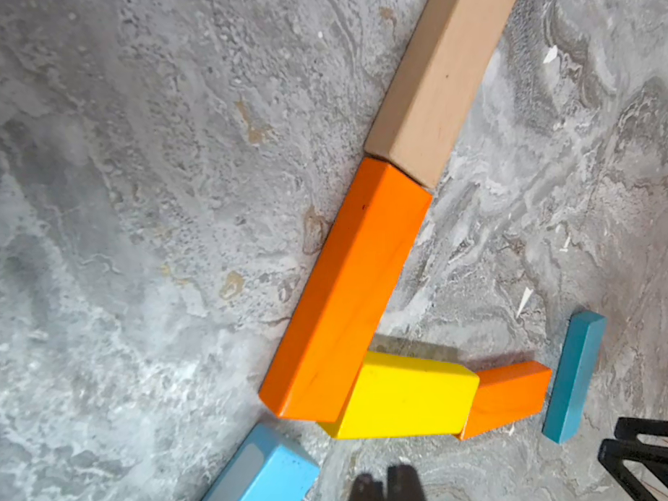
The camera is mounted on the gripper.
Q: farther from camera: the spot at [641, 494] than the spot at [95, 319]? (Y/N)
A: Y
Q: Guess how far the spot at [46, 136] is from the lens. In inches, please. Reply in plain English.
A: Depth: 4.6 in.
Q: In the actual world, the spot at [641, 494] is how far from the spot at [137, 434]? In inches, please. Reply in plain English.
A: Looks like 12.1 in.
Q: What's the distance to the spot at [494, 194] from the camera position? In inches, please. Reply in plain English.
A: Around 9.2 in.
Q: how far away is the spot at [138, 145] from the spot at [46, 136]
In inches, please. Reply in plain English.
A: They're about 0.8 in apart.
